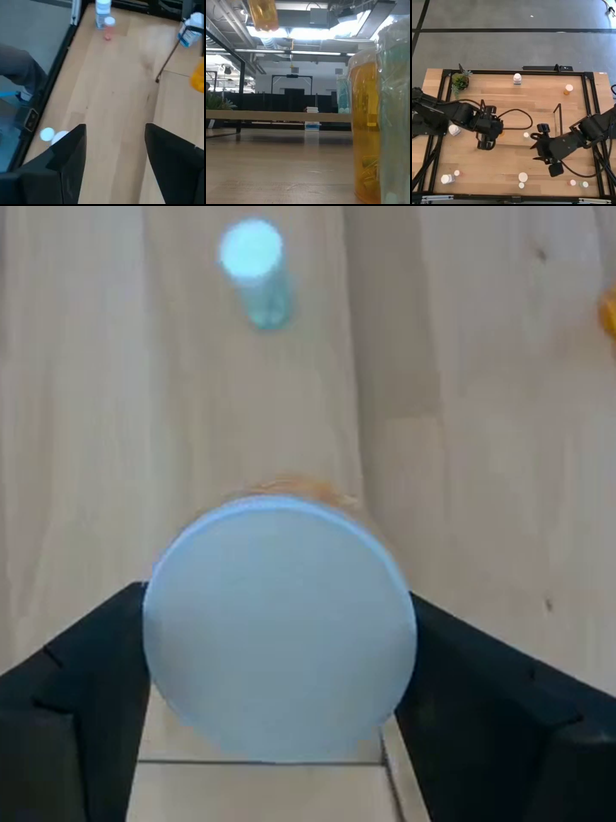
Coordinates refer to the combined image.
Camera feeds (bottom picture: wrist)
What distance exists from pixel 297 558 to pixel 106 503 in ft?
0.773

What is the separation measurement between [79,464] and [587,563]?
288mm

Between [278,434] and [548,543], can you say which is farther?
[548,543]

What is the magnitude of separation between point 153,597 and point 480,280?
1.053 ft

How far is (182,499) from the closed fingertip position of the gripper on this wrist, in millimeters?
196

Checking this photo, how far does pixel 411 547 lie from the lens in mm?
334

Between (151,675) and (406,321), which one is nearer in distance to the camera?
(151,675)

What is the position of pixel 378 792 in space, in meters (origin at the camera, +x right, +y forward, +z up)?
(0.040, 0.325, -0.160)

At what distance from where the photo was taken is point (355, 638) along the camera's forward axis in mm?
89

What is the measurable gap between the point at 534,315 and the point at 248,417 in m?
0.178

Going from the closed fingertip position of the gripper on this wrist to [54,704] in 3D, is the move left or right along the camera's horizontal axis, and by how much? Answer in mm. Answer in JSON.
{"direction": "left", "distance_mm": 22}

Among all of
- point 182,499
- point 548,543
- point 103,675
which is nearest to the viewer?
point 103,675

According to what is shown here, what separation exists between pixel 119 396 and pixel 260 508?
24.3 centimetres

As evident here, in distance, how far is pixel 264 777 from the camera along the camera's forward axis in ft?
1.075

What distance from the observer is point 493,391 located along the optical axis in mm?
338

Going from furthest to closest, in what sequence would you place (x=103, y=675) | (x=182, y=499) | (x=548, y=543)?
(x=548, y=543), (x=182, y=499), (x=103, y=675)

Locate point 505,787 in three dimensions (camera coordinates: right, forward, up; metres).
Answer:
(0.022, 0.067, -0.031)

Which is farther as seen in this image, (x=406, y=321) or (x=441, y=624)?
(x=406, y=321)

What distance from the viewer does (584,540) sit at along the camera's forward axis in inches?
13.04

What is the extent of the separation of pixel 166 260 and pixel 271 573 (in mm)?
274

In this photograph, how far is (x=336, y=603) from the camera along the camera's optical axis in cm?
8.8

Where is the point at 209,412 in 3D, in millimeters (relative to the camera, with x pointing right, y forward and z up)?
(-54, 296, 55)

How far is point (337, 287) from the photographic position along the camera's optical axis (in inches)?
11.75

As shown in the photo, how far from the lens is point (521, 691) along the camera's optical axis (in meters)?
0.068

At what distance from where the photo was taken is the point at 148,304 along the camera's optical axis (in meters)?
0.301

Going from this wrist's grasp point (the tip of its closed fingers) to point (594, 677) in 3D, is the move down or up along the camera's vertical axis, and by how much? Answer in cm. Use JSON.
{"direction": "down", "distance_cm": 6.9}

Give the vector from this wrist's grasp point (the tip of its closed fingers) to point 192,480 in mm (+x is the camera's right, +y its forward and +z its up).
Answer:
(-56, 185, 38)
